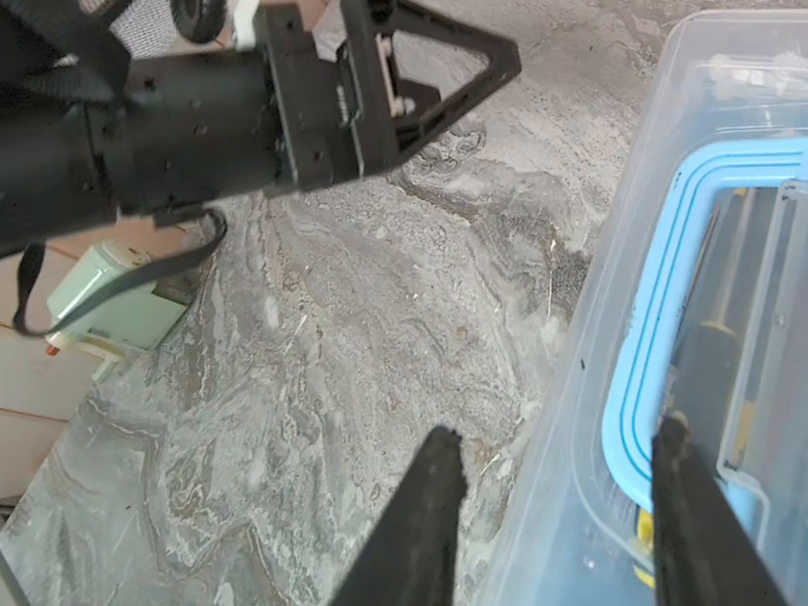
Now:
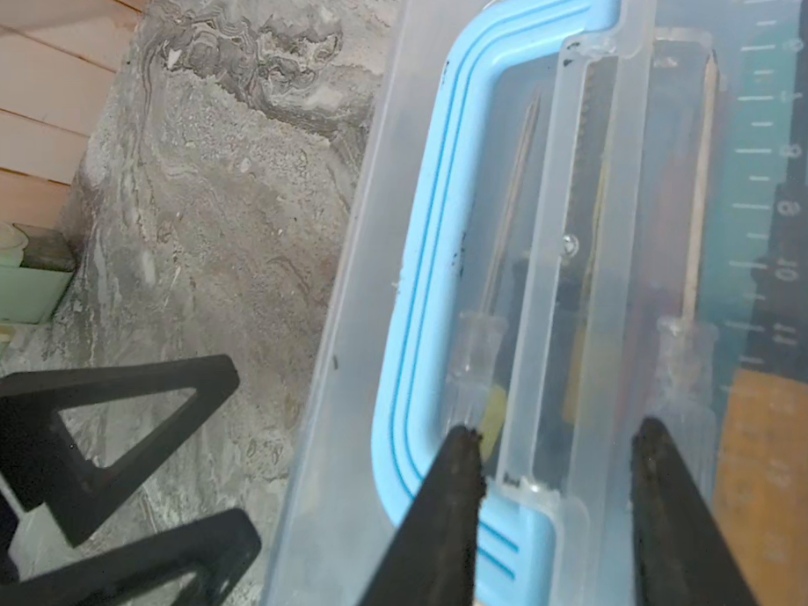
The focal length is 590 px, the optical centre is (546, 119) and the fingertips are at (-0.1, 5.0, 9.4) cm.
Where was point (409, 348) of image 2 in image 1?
[637, 370]
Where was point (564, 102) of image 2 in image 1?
[782, 225]
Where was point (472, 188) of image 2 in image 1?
[693, 266]
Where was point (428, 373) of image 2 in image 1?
[653, 390]
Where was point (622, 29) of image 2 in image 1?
out of view
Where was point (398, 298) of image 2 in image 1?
[630, 331]
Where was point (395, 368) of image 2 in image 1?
[624, 382]
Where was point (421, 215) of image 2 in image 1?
[651, 276]
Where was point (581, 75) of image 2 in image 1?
[796, 209]
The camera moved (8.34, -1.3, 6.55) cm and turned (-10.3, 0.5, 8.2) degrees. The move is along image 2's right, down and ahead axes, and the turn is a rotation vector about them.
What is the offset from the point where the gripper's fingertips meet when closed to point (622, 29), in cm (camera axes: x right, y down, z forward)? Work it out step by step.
Same point in image 1: out of view, so can't triangulate
Estimated depth ≈ 14.3 cm
Right of the camera = (x - centre x) * depth / focal length = (622 - 546) * 14.3 / 590 = 1.8 cm
Down from the camera = (y - centre y) * depth / focal length = (29 - 119) * 14.3 / 590 = -2.2 cm
From the fingertips = (right, down, depth) - fingertips = (1.8, -2.2, 14.3) - (-0.1, 5.0, 9.4) = (1.9, -7.2, 4.9) cm
Would closing now pinch that exact spot? no
